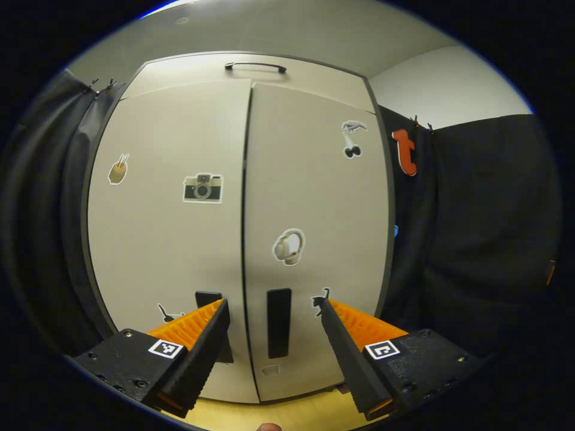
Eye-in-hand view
Input: Given the spot at pixel <150, 236> and the spot at pixel <359, 258>, return the one farther from the camera.
Output: spot at pixel <359, 258>
Input: How much distance lies between the spot at pixel <280, 95> and the cabinet doors at pixel <314, 197>, point to point? I need it in mm. Leave out the unit.
Output: 193
Input: Which is the far one, the spot at pixel <200, 251> or the cabinet doors at pixel <314, 197>?
Output: cabinet doors at pixel <314, 197>
Input: Who's closer to the camera, the spot at pixel <280, 95> or the spot at pixel <141, 297>?
Output: spot at pixel <141, 297>
Input: At what distance from the camera does the spot at pixel <388, 175> appear? I need it in mm. Leave out the unit.
Output: 308
